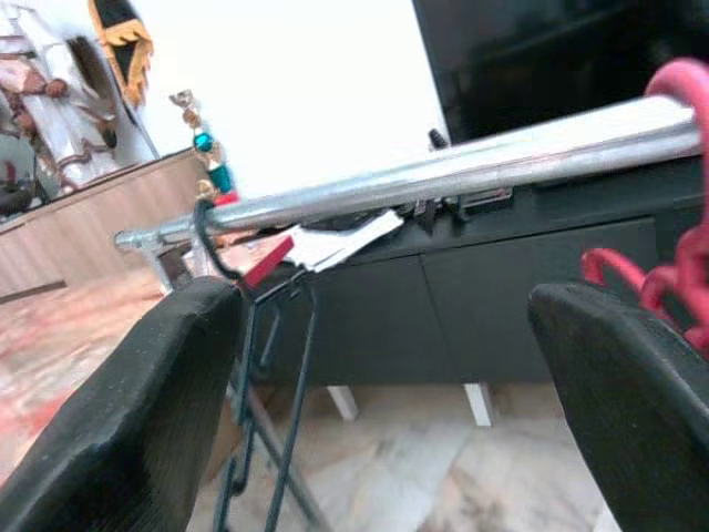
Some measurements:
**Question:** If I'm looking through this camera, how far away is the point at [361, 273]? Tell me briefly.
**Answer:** In this image, the depth of the point at [361, 273] is roughly 93 centimeters.

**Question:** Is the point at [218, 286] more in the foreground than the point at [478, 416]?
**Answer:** yes

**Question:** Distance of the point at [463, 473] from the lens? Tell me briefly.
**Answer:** From where the picture was taken, the point at [463, 473] is about 102 centimeters away.

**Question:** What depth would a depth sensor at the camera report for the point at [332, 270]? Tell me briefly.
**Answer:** In camera coordinates, the point at [332, 270] has a depth of 96 centimeters.

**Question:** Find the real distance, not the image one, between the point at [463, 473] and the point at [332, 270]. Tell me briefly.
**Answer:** The point at [332, 270] lies at a distance from the point at [463, 473] of about 55 centimeters.

